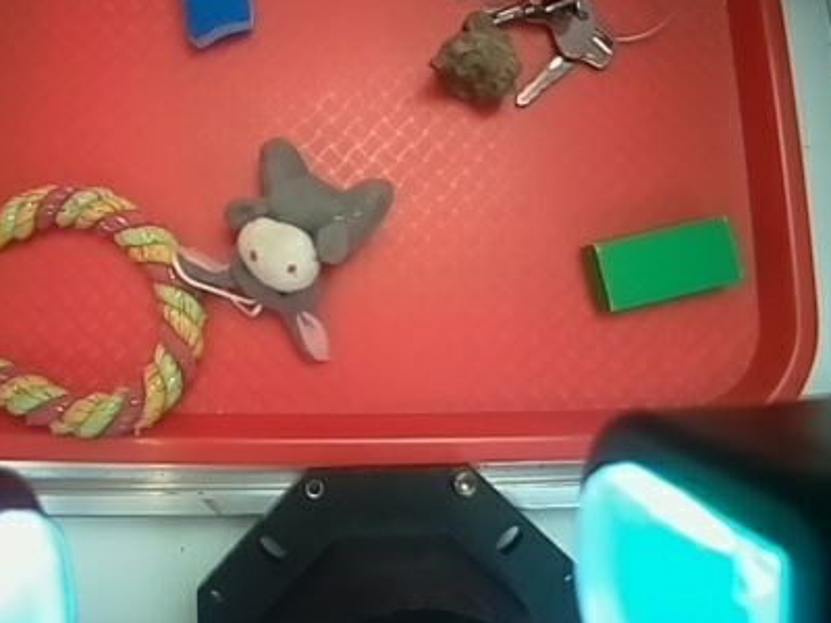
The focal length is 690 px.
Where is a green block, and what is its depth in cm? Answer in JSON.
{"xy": [676, 260], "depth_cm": 29.9}
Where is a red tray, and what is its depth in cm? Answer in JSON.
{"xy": [34, 61], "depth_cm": 31.2}
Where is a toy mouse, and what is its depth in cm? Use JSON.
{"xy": [291, 223], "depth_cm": 29.0}
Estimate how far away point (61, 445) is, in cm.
27.9
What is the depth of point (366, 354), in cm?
30.0
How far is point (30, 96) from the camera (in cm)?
31.0
